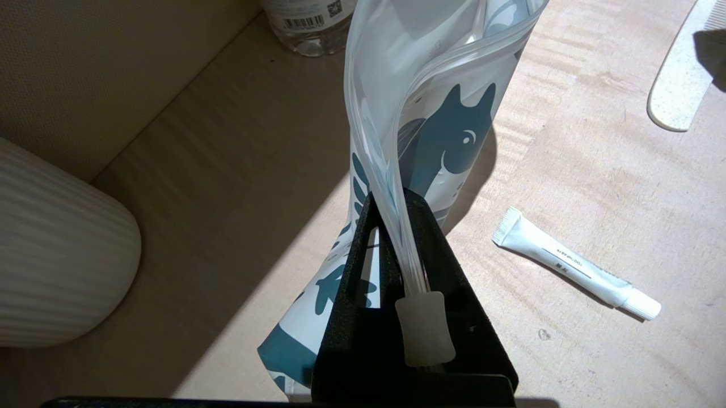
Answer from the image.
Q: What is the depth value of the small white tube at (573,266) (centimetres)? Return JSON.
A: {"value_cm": 16.8}
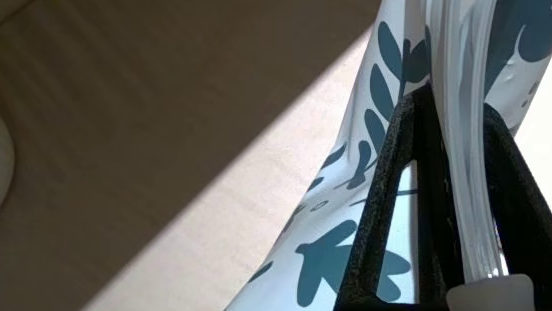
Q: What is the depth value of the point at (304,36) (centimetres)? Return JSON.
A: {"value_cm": 34.3}
